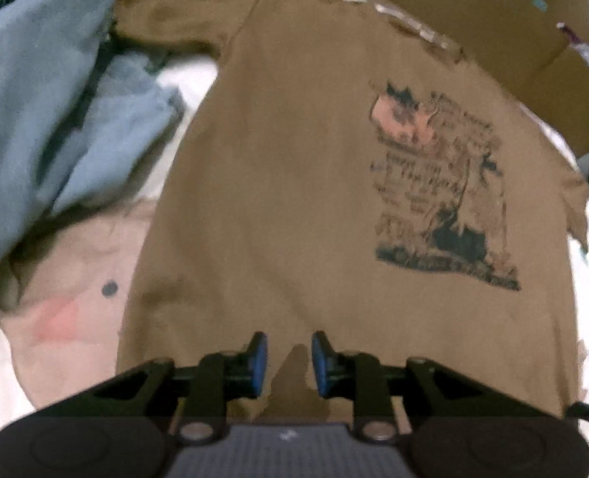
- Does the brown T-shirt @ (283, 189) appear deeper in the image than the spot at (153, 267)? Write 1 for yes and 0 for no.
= 1
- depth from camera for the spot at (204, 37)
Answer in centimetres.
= 22.2
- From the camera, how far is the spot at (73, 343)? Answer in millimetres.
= 137
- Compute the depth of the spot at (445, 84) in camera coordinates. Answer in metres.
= 0.370
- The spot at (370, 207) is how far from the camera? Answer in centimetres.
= 24.7
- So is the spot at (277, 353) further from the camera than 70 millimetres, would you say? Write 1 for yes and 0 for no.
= 1
